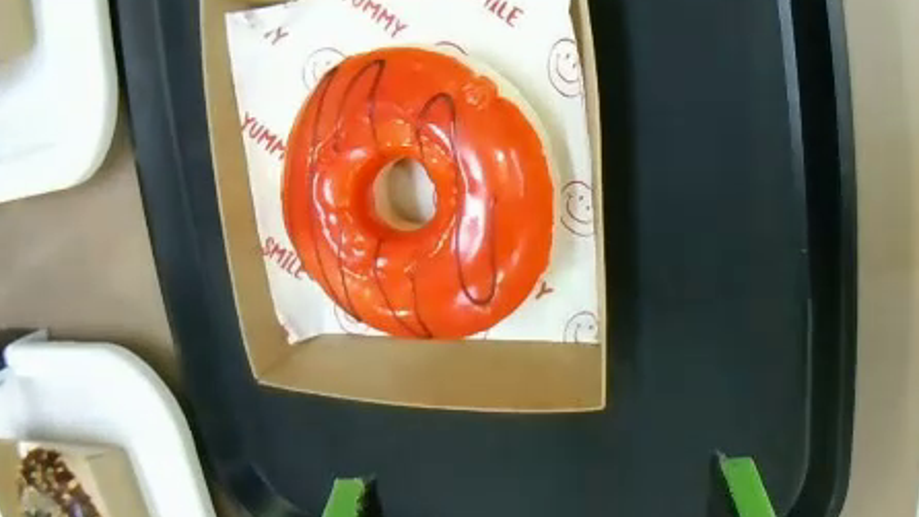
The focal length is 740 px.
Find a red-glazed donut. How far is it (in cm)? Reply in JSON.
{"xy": [448, 277], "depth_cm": 22.5}
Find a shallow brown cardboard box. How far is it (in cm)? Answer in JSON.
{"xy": [534, 377], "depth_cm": 24.4}
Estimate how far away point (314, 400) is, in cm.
30.4
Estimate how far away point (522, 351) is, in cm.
25.5
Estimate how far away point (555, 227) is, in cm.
24.3
